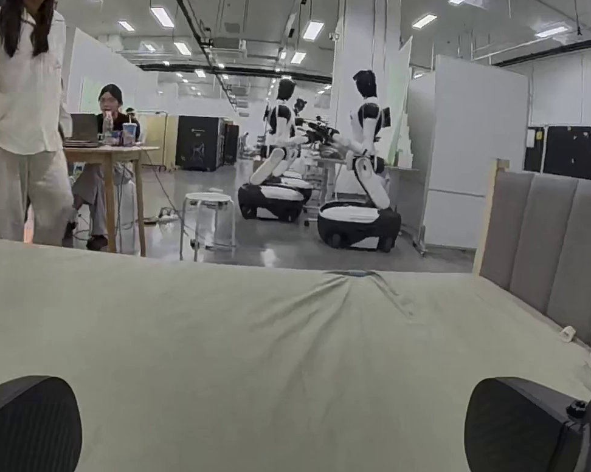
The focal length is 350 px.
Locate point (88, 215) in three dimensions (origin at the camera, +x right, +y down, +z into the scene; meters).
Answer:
(-1.482, -0.124, 2.188)

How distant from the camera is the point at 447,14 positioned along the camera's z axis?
5.917 metres

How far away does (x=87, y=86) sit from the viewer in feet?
18.839

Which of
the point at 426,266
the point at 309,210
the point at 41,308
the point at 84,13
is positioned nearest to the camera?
the point at 41,308

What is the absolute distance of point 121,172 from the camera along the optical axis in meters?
2.316

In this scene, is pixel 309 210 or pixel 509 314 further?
pixel 309 210

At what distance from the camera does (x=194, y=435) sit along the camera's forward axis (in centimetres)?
36.0

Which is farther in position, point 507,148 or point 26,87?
point 507,148

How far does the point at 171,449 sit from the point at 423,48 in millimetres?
7774

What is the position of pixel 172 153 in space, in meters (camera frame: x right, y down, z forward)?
(-2.747, -1.830, 7.243)

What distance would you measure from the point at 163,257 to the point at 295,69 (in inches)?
256.78

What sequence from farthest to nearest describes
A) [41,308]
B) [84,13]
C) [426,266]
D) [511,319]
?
[84,13]
[426,266]
[511,319]
[41,308]

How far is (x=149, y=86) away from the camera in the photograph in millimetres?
7798

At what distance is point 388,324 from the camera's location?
69.1 centimetres

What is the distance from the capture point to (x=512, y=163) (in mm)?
2762

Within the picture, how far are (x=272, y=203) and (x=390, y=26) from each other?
13.170 ft

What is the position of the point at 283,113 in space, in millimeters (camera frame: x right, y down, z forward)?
(-120, -1255, 3387)

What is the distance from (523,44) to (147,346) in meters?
8.766

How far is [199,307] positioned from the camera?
68.0 cm

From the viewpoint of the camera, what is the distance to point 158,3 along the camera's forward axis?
5749 mm

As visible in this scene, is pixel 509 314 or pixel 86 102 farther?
pixel 86 102

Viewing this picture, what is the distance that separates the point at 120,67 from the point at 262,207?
5947mm

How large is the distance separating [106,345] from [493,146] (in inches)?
126.64
